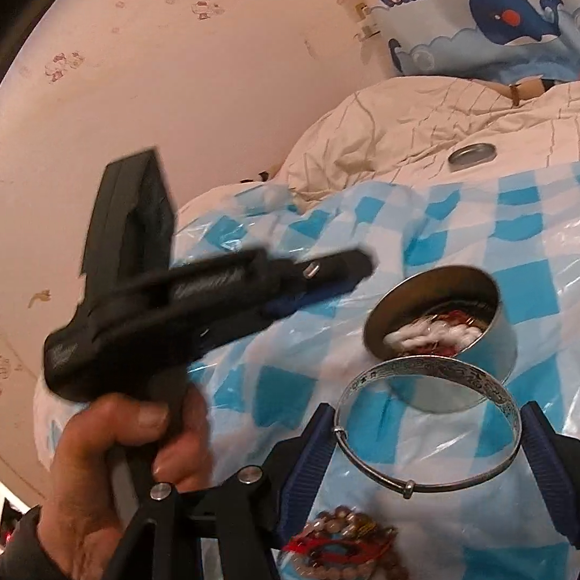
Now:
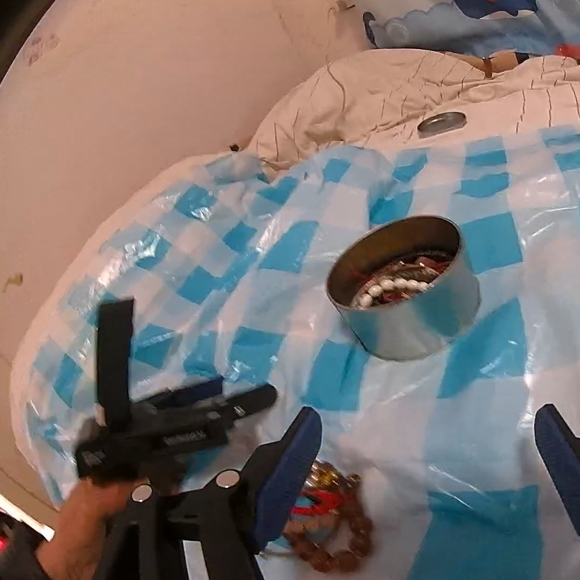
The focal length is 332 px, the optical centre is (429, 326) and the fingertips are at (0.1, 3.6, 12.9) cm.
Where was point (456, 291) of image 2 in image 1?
[493, 345]
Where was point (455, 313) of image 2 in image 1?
[492, 367]
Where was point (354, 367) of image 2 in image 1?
[391, 418]
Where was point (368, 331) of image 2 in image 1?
[404, 382]
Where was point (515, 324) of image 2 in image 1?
[551, 382]
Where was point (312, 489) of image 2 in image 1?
[349, 538]
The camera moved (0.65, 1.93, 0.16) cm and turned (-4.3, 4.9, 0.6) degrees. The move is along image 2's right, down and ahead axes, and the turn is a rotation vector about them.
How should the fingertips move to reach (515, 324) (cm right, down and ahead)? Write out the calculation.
Same point in image 1: (551, 382)
Lens distortion: too large to triangulate
Depth by eye ≈ 17.5 cm
Right of the camera ≈ 4.7 cm
Down from the camera ≈ -0.1 cm
From the fingertips = (right, down, depth) - fingertips = (4.7, -0.1, 17.5) - (0.1, 3.6, 12.9) = (4.6, -3.7, 4.6) cm
Is that point where the fingertips would close? no
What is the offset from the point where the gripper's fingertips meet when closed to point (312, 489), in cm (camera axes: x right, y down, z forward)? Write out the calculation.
Same point in image 1: (349, 538)
Lens distortion: too large to triangulate
Depth by eye ≈ 16.2 cm
Right of the camera ≈ -6.6 cm
Down from the camera ≈ 9.1 cm
From the fingertips = (right, down, depth) - fingertips = (-6.6, 9.1, 16.2) - (0.1, 3.6, 12.9) = (-6.7, 5.5, 3.3) cm
Is that point where the fingertips would close? no
